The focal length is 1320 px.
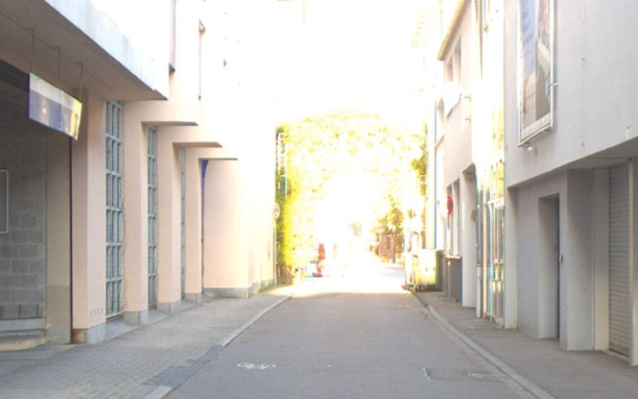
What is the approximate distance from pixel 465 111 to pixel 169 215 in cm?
909

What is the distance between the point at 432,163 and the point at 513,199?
26.7 meters

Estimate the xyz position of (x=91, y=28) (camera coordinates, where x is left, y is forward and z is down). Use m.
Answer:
(2.46, 14.51, -1.77)

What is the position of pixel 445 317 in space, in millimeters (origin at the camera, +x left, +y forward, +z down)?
(-2816, 29341, 2512)

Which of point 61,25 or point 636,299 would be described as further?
point 636,299

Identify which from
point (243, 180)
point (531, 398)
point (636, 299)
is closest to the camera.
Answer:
point (531, 398)

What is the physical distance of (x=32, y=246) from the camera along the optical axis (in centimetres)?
1940

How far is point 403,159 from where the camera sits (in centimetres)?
5447

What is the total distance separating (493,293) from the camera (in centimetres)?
2766

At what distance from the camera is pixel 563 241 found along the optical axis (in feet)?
66.2

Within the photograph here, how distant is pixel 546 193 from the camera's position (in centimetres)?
2190

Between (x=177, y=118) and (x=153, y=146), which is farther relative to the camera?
(x=153, y=146)

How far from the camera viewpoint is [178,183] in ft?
97.8

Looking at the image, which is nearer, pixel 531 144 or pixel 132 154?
pixel 531 144

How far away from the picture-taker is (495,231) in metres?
27.6

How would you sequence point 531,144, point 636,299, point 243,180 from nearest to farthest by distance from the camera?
point 636,299, point 531,144, point 243,180

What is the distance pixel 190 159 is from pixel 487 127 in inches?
347

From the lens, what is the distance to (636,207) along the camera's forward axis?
1692 cm

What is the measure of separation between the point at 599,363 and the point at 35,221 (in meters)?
8.37

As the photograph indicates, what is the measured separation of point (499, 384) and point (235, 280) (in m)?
24.0

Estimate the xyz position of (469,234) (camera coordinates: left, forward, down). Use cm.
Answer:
(-393, 3421, 86)

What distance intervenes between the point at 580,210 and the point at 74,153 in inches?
299

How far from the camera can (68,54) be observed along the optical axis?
636 inches
